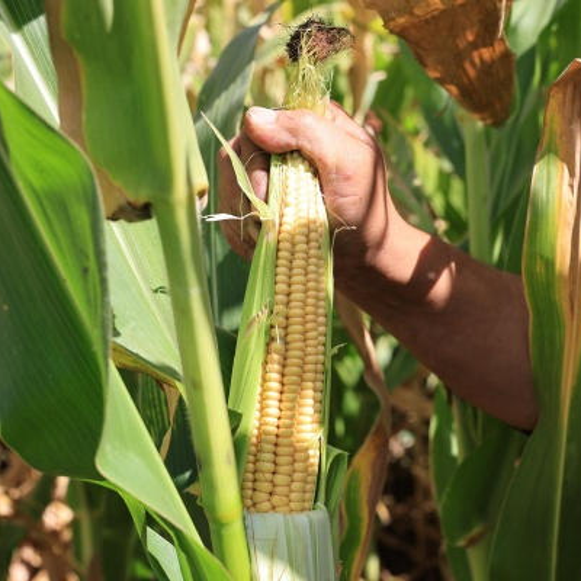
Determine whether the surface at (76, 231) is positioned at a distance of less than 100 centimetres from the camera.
Yes.
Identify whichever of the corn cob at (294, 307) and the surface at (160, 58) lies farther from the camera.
The corn cob at (294, 307).
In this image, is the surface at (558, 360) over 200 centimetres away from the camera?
No.
